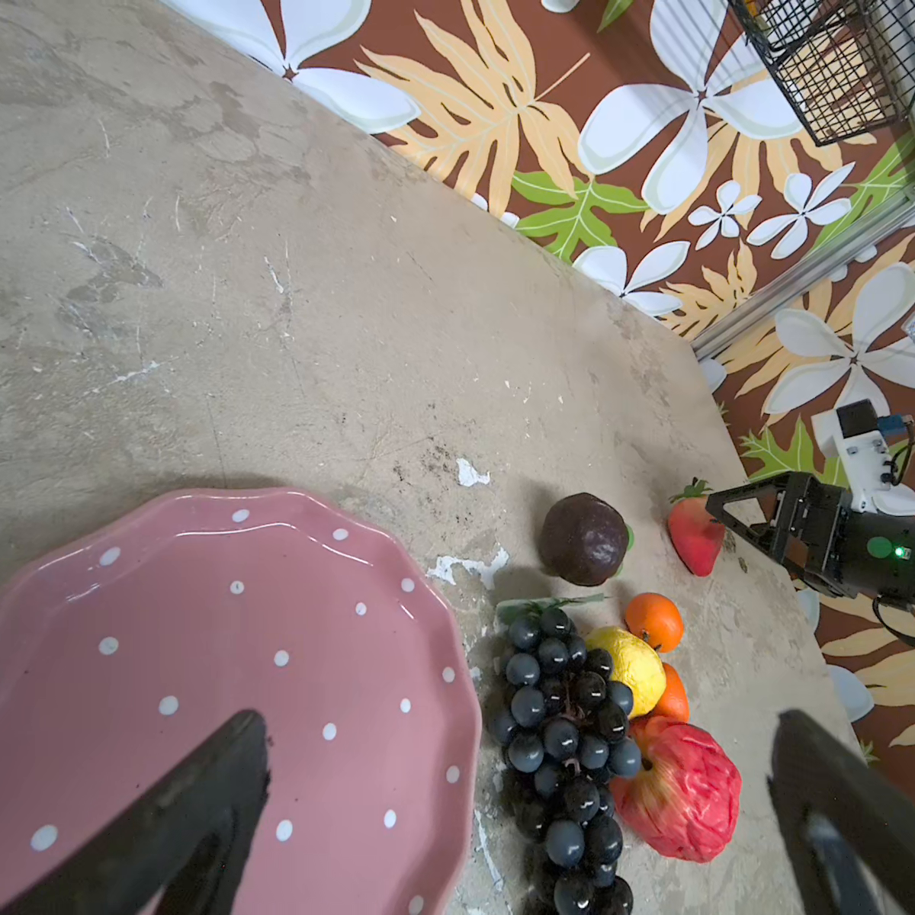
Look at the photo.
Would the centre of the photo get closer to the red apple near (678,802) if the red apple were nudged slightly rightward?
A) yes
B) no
B
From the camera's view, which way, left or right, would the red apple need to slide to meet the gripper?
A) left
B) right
A
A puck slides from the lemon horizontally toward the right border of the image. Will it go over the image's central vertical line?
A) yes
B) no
B
